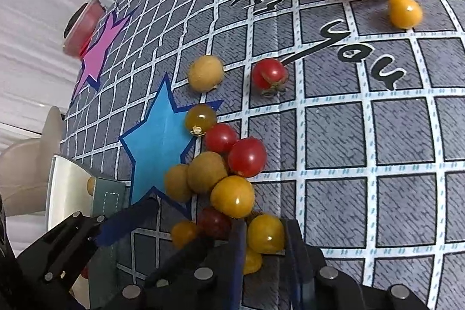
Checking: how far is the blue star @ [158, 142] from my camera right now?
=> 19.0 cm
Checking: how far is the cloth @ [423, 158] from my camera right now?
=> 10.5 cm
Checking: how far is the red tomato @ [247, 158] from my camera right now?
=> 12.9 cm
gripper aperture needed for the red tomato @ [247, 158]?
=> 2.1 cm
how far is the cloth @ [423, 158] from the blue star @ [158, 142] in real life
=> 19.5 cm
